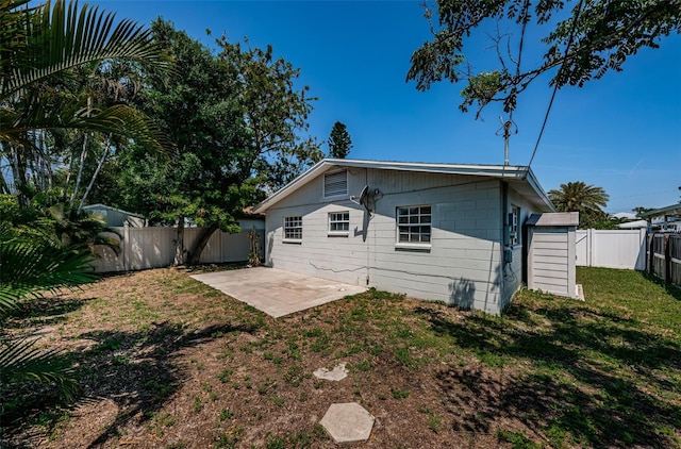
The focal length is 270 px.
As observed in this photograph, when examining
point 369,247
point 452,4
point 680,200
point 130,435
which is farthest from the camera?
point 680,200

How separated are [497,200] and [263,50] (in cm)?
1527

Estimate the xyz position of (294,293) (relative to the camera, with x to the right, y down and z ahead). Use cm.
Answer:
(-130, 193, 758)

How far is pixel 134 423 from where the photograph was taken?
2617 mm

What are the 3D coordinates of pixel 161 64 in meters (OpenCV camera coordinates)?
(-1.83, -1.63, 2.75)

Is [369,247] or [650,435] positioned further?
[369,247]

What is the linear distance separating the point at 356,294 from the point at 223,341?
147 inches

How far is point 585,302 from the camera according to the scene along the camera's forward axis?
6.78 metres

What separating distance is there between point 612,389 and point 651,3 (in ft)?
15.1

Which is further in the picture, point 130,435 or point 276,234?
point 276,234

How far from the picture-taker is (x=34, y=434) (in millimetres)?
2439

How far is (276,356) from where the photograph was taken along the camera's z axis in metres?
3.99

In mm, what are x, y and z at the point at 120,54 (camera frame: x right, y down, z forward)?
(-2005, -1549, 2459)

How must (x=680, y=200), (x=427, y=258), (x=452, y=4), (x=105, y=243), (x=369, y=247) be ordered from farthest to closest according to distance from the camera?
(x=680, y=200) > (x=105, y=243) > (x=369, y=247) > (x=427, y=258) > (x=452, y=4)

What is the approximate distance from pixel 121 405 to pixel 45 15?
11.8ft

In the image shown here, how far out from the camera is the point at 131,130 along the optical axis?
2.74 metres

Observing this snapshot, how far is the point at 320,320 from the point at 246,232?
10.7 m

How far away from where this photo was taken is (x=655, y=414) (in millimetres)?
2801

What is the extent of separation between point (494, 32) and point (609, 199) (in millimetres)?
32641

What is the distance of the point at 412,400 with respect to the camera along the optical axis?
302 cm

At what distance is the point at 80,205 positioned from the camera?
10.0m

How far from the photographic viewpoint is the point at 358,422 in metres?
2.67

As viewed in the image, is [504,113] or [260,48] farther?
[260,48]
